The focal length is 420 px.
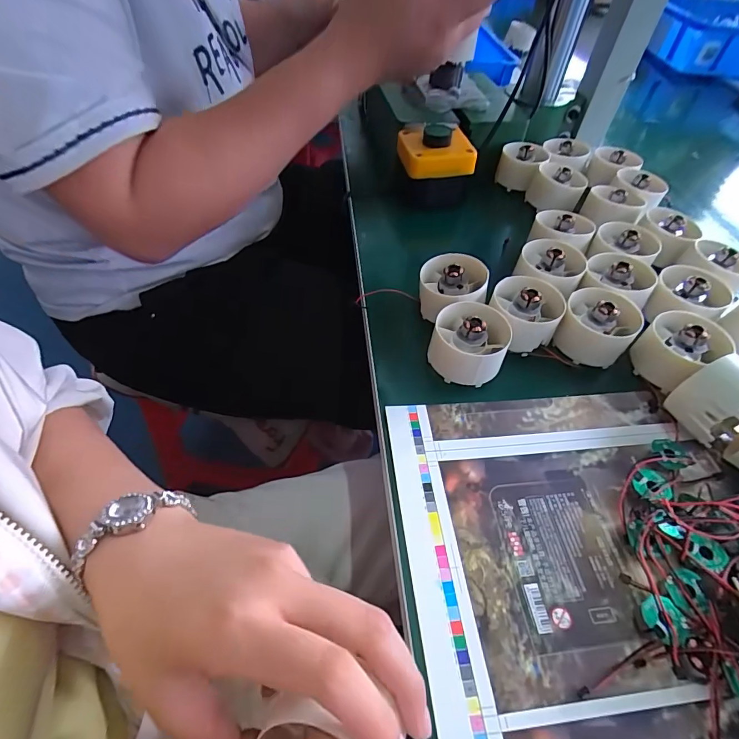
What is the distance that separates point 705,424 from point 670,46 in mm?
924

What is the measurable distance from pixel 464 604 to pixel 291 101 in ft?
1.149

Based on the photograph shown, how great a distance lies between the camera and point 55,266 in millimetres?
457

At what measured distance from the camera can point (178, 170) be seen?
295 mm

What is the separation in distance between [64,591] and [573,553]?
252 millimetres

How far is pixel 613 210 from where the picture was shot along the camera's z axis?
39.8cm

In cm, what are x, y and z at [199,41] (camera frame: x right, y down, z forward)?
(-15.5, -29.9, 38.2)

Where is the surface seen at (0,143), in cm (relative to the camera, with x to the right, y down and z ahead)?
(-24.9, -15.3, 28.2)

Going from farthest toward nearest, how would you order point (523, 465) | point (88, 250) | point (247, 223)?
1. point (247, 223)
2. point (88, 250)
3. point (523, 465)

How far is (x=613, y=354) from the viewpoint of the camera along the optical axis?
299 mm

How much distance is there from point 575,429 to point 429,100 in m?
0.405

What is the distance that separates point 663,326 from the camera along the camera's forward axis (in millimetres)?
310

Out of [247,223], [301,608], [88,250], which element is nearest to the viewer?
[301,608]

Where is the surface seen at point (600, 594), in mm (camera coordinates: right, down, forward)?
(120, 117, 218)

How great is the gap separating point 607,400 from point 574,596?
0.139 meters

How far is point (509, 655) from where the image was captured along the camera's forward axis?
198 mm

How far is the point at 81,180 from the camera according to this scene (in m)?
0.300

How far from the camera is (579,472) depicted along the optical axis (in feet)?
0.855

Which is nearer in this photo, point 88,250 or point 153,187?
point 153,187

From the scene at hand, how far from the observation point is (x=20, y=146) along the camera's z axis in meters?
0.278

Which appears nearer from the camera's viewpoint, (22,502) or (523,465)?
(22,502)

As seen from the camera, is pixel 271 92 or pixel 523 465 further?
pixel 271 92

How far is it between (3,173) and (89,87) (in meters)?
0.097
